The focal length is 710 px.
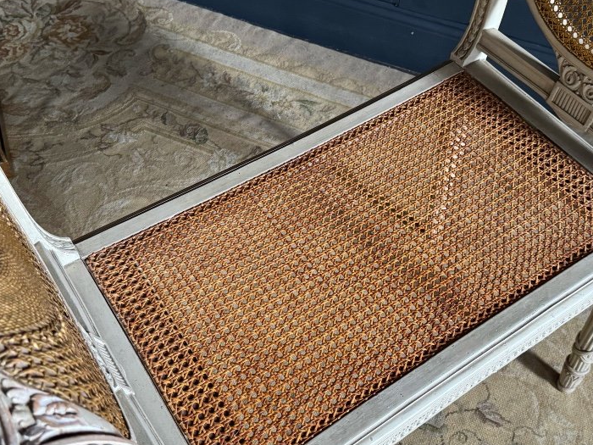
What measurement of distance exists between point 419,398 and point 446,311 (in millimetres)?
127

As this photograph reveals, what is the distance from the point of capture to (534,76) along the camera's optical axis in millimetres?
1078

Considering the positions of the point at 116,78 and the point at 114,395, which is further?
the point at 116,78

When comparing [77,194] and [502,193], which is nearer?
[502,193]

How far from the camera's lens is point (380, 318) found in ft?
2.92

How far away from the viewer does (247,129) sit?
1.75 m

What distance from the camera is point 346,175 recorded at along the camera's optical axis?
1036mm

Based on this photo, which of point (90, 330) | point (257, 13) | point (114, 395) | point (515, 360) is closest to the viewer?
point (114, 395)

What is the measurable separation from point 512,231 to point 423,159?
174 mm

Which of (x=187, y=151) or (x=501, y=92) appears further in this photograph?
(x=187, y=151)

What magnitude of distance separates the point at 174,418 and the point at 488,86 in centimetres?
70

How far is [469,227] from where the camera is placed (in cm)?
98

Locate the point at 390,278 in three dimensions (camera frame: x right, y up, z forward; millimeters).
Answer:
(125, -73, 930)

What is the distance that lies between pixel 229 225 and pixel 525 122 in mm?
490

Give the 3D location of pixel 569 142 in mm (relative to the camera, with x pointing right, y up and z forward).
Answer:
(416, 121, 1052)

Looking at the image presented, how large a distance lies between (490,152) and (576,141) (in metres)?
0.13

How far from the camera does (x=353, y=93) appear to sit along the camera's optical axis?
1.81 meters

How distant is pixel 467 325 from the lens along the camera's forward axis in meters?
0.88

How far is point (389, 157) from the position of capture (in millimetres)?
1056

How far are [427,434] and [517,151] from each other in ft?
1.77

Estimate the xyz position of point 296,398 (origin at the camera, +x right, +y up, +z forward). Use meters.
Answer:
(0.00, -0.20, 0.83)

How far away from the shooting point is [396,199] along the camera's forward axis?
1.01 m

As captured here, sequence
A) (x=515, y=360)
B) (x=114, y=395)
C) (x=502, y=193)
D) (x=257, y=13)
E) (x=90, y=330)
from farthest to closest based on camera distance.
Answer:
(x=257, y=13)
(x=515, y=360)
(x=502, y=193)
(x=90, y=330)
(x=114, y=395)
